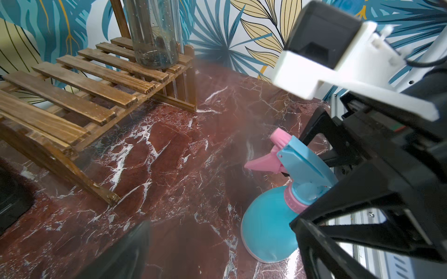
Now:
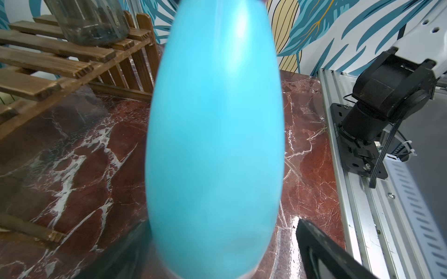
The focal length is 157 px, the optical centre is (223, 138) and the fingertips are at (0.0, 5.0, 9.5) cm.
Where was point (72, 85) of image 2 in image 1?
[143, 98]
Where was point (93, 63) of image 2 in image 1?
[154, 83]
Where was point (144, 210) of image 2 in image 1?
[173, 192]
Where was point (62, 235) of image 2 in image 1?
[119, 198]
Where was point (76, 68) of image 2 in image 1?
[146, 87]
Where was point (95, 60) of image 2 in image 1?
[156, 80]
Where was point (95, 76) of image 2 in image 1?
[155, 92]
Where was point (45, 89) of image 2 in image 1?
[130, 101]
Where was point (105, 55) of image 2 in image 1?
[163, 78]
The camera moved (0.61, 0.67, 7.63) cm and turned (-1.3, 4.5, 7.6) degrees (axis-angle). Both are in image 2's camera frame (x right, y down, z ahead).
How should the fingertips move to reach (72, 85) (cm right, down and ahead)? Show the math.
In image 1: (143, 98)
Lens distortion: small
Without the rotation = (143, 98) rotated by (1.3, -4.5, -7.6) degrees = (121, 105)
Parallax in x = 121 - 72 = 49 px
Pixels from centre = 121 - 223 = -102 px
Depth = (focal length * move right - pixels from centre * move ahead) / parallax = (157 * 0.61 - (-102) * 7.63) / 49 = (95.77 - (-778.26)) / 49 = 874.03 / 49 = 17.8 cm
Right of the camera ≈ -17.2 cm
Down from the camera ≈ -5.7 cm
From the fingertips = (right, down, depth) - fingertips = (-17.2, -5.7, 17.8) - (0.0, 5.0, 9.5) = (-17.2, -10.7, 8.3) cm
Would closing now pinch that exact spot? no
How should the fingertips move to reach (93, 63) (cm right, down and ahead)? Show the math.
In image 1: (154, 83)
Lens distortion: small
Without the rotation = (154, 83) rotated by (1.3, -4.5, -7.6) degrees = (131, 88)
Parallax in x = 131 - 93 = 38 px
Pixels from centre = 131 - 223 = -92 px
Depth = (focal length * move right - pixels from centre * move ahead) / parallax = (157 * 0.61 - (-92) * 7.63) / 38 = (95.77 - (-701.96)) / 38 = 797.73 / 38 = 21.0 cm
Right of the camera ≈ -17.5 cm
Down from the camera ≈ -9.5 cm
From the fingertips = (right, down, depth) - fingertips = (-17.5, -9.5, 21.0) - (0.0, 5.0, 9.5) = (-17.5, -14.5, 11.5) cm
Would closing now pinch that exact spot? no
